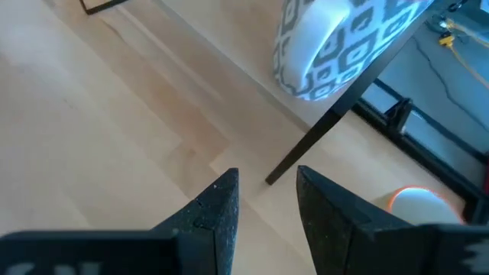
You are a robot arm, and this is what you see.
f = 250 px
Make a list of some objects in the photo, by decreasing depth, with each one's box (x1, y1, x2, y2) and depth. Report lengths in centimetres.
1. yellow cable: [446, 19, 489, 48]; 211.3 cm
2. black metal stand: [352, 99, 489, 225]; 35.0 cm
3. white cup with orange rim: [387, 186, 465, 225]; 25.8 cm
4. black metal stand: [266, 11, 429, 185]; 18.0 cm
5. gray and white patterned mug: [274, 0, 432, 100]; 13.3 cm

